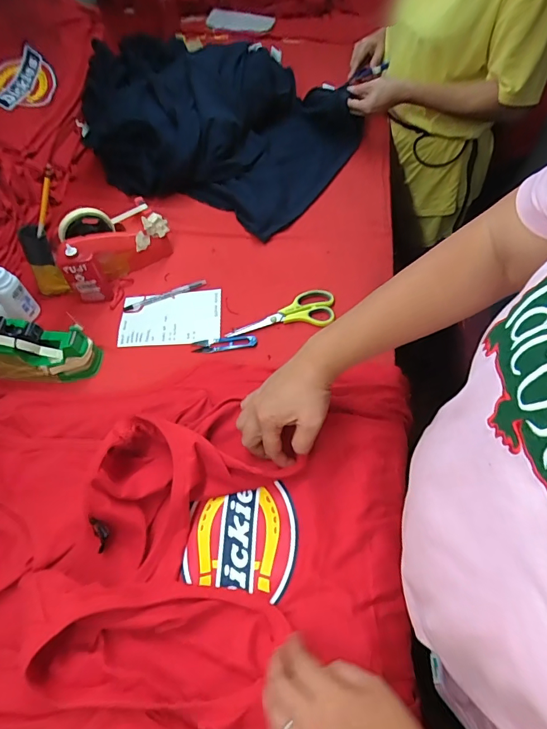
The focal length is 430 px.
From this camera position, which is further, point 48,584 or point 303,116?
point 303,116

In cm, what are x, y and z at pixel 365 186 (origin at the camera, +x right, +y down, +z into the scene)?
(19.0, -36.8, 88.7)

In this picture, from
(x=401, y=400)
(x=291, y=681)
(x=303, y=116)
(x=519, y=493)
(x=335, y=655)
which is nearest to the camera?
(x=519, y=493)

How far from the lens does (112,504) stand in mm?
492

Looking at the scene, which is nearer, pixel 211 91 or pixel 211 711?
pixel 211 711

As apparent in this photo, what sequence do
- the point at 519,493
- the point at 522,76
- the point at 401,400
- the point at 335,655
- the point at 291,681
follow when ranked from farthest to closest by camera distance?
1. the point at 522,76
2. the point at 401,400
3. the point at 335,655
4. the point at 291,681
5. the point at 519,493

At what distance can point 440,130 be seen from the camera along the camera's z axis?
0.972 meters

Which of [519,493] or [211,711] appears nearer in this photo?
[519,493]

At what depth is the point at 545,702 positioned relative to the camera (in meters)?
0.208

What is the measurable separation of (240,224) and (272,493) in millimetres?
539

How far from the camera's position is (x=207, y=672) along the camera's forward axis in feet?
1.428

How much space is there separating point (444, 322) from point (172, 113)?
711 mm

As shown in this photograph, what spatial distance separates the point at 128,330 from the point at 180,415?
0.207 m

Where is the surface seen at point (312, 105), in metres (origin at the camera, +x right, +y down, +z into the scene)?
(0.087, -0.575, 0.949)

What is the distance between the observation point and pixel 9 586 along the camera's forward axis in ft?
1.576

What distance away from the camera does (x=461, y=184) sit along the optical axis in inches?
42.11

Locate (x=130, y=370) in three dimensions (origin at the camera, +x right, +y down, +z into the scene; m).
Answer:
(-0.221, 0.010, 0.661)

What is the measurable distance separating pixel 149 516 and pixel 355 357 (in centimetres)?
32.1

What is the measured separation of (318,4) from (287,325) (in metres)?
1.346

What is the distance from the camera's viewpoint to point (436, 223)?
3.771 feet

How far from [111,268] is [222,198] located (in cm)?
27.0

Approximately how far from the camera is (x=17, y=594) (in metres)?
0.473

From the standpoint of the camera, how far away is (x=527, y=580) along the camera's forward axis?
228 millimetres
